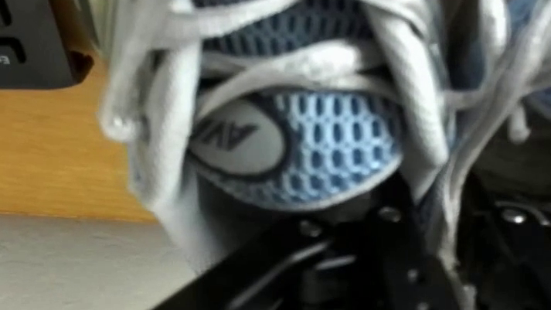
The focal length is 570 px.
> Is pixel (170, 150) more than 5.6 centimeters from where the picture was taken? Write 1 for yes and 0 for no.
1
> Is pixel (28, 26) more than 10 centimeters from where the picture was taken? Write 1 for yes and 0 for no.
1
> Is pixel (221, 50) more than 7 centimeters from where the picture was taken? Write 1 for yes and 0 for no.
1
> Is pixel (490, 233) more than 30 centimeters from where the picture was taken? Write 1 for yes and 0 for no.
0
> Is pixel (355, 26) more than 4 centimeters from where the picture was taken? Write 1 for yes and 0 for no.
1
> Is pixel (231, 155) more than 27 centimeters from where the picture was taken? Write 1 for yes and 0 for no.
0
